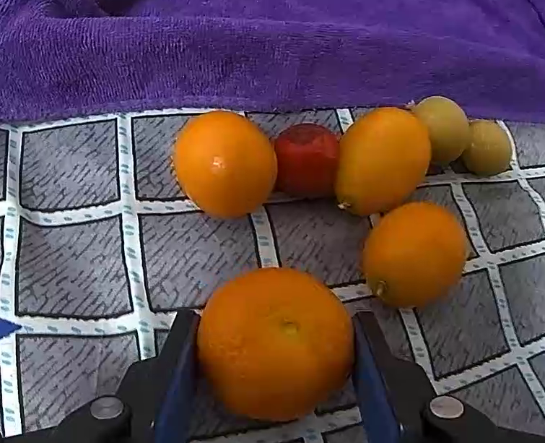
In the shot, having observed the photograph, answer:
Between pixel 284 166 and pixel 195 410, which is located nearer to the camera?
pixel 195 410

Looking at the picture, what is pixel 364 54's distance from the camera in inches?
5.93

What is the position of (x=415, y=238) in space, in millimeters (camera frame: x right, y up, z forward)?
(42, -5, 127)

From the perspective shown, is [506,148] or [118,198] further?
[506,148]

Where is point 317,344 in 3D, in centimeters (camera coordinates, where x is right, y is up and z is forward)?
(1.0, -2.8, 9.9)

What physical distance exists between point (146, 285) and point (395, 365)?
7.5 centimetres

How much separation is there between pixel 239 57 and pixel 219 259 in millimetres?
67

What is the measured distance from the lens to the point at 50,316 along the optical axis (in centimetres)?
11.4

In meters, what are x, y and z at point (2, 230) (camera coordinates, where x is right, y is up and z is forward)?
(-0.083, -0.003, 0.120)

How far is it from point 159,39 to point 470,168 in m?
0.132

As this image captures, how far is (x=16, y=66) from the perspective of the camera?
124 mm

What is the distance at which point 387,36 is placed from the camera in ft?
0.484

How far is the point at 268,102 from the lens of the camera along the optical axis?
0.525 feet

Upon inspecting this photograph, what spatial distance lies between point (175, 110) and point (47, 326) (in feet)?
0.285

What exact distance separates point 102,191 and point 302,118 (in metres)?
0.078

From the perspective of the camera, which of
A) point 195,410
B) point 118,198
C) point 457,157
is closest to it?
point 195,410

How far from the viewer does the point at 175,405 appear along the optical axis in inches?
3.23

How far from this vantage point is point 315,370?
0.097 meters

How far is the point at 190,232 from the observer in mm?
139

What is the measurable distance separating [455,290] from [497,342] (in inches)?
1.04

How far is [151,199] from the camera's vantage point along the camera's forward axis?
142mm

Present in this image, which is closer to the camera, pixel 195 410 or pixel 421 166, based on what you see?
pixel 195 410

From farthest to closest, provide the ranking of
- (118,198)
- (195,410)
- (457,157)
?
(457,157) > (118,198) > (195,410)
